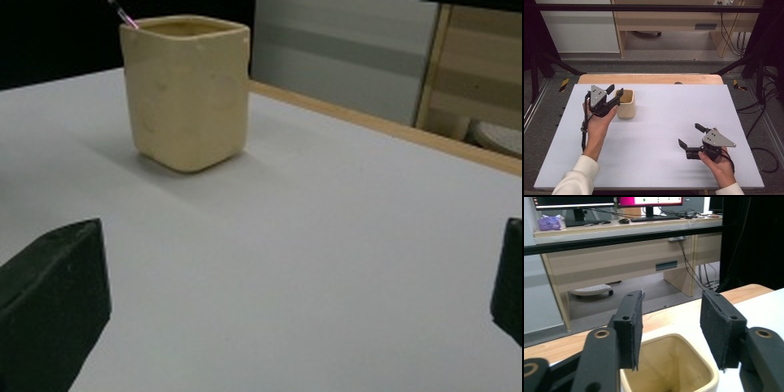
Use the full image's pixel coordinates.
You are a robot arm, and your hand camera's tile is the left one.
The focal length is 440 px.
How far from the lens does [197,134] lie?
34.4 cm

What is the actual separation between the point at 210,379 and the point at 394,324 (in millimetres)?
99

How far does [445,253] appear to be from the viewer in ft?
0.92

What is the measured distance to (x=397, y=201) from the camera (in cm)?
33.7

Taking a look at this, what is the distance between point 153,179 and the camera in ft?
1.16

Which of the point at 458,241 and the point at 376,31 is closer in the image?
the point at 458,241

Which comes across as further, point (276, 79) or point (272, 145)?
point (276, 79)

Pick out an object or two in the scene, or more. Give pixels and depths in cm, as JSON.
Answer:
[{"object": "cup", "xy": [184, 90], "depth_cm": 32.2}]

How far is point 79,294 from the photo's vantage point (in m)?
0.08

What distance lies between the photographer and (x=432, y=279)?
0.845 feet

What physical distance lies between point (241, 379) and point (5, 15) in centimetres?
99.8

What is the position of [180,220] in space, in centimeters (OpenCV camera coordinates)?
(-5.5, 1.7, 30.2)

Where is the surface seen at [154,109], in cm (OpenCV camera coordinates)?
(-8.2, -6.7, 34.0)

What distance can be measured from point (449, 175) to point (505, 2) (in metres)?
0.82

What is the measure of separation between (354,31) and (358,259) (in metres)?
1.43

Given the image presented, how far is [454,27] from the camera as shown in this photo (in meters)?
1.36

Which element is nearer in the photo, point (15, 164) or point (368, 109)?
point (15, 164)

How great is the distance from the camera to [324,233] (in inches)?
11.63
